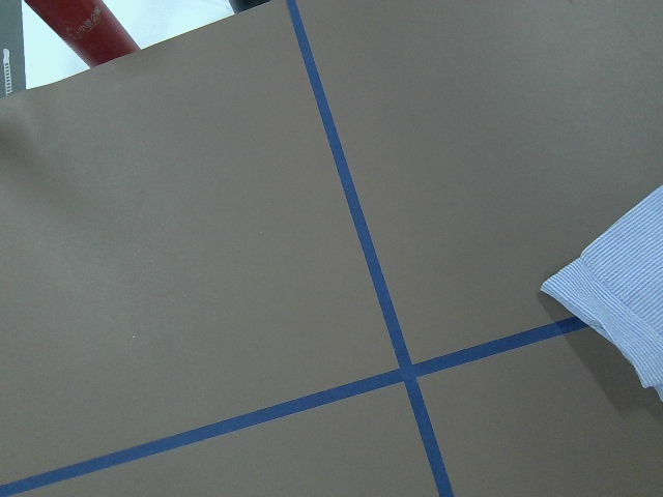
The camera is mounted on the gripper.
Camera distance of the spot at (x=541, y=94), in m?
Estimated at 0.423 m.
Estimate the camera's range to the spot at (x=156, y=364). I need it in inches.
Maybe 16.2 in.
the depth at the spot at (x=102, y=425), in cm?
Its depth is about 40.5 cm.
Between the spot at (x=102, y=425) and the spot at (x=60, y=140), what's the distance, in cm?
About 29.4 cm.
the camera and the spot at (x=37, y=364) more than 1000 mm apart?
no
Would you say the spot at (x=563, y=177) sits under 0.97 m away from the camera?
yes
